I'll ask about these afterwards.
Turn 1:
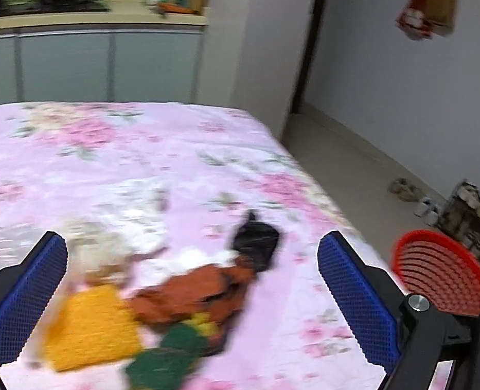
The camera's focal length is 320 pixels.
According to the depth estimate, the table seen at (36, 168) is 34.4 centimetres from the camera.
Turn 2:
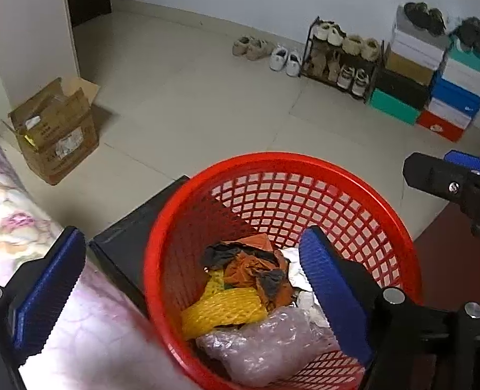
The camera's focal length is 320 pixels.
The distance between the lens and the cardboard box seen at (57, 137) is 89.1 centimetres.
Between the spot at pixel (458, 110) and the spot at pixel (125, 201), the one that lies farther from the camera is the spot at pixel (458, 110).
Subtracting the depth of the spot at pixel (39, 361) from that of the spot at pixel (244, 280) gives 17.3 centimetres.
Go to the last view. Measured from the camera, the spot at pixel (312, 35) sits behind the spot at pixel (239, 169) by 117.0 centimetres.
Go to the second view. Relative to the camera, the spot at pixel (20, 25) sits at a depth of 68.7 centimetres.
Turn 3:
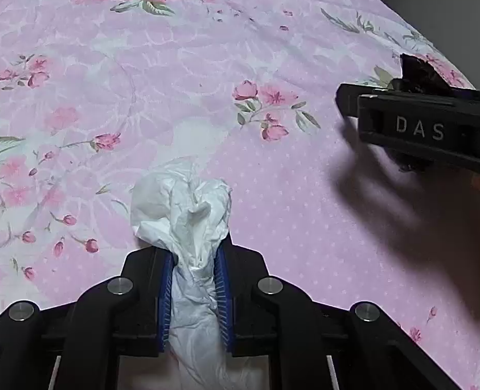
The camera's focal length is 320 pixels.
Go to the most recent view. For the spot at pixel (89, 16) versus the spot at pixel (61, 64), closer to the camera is the spot at pixel (61, 64).
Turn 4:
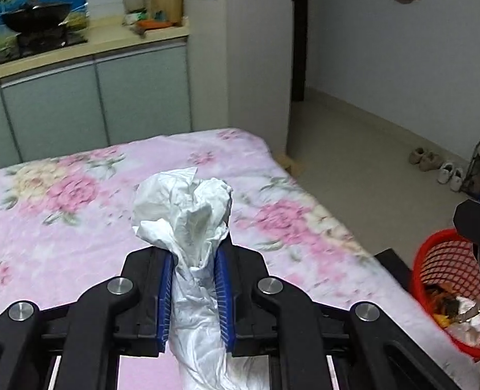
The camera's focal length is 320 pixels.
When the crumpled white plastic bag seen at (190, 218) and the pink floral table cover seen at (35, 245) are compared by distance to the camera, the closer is the crumpled white plastic bag.
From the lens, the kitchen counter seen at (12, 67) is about 80.5 centimetres away.
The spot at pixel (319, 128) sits 212.4 centimetres from the camera.
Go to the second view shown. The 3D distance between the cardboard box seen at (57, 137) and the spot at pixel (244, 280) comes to 87.6 centimetres.
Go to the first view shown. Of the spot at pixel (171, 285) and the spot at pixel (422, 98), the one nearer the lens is the spot at pixel (171, 285).
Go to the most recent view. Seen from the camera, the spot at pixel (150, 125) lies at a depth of 125.6 centimetres.
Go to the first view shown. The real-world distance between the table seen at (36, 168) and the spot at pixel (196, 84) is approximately 107.5 centimetres.
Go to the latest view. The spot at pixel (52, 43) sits 98.0 centimetres from the camera.
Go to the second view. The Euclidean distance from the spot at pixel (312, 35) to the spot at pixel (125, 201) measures 119.8 centimetres.
